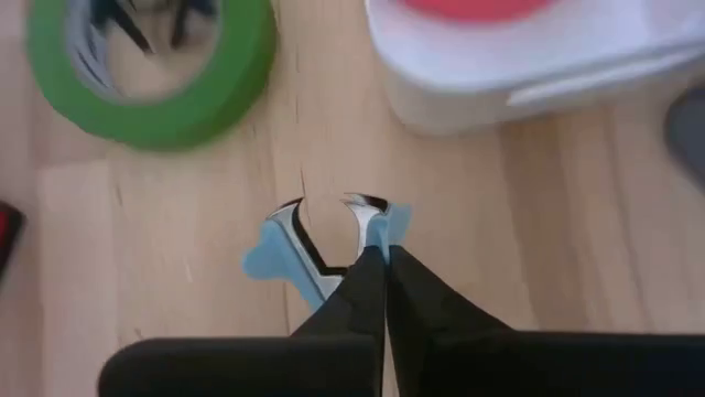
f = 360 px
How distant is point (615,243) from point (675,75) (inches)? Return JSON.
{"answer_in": 3.3}

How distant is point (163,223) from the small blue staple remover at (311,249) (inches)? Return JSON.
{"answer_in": 3.7}

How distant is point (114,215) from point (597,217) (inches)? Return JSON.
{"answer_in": 9.5}

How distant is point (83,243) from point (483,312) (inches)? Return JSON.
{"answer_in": 8.2}

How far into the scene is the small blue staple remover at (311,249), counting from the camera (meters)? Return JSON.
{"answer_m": 0.142}

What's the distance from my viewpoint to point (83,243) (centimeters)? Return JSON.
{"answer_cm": 19.0}

